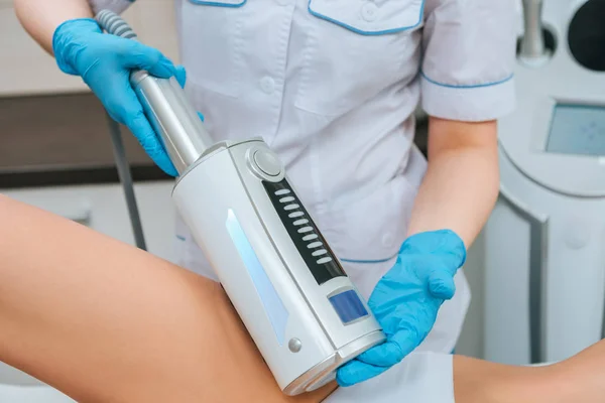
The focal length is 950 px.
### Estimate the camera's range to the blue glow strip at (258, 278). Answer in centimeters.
approximately 82.5 cm

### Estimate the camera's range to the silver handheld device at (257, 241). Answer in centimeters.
approximately 82.8 cm

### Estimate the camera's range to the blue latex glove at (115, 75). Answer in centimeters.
approximately 97.6 cm

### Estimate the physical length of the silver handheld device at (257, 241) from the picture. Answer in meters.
approximately 0.371 m

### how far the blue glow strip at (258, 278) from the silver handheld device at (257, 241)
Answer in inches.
approximately 1.3 in

